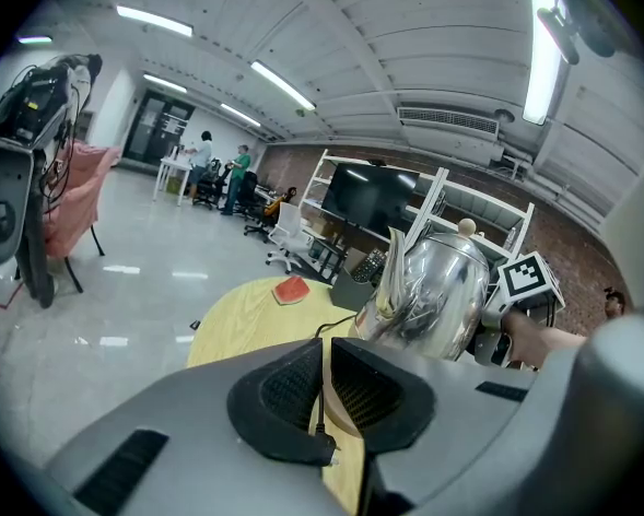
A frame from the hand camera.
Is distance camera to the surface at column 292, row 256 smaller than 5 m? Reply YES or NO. YES
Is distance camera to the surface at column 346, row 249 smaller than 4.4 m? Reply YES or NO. YES
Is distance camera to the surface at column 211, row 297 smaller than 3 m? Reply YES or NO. YES
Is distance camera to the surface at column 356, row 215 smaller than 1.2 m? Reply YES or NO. NO
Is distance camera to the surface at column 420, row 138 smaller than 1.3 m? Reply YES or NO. NO
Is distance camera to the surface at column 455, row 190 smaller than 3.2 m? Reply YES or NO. YES
